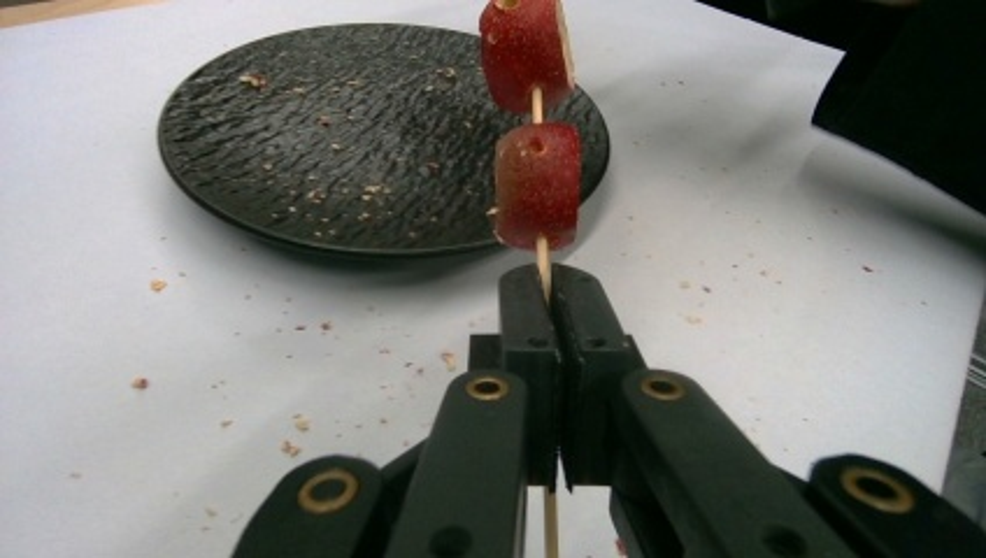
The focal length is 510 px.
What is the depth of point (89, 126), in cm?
24.6
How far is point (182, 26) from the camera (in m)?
0.330
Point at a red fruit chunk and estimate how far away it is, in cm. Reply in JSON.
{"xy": [538, 152], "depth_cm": 9.7}
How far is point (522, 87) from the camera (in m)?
0.121
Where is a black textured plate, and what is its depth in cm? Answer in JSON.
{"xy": [331, 131], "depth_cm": 25.0}
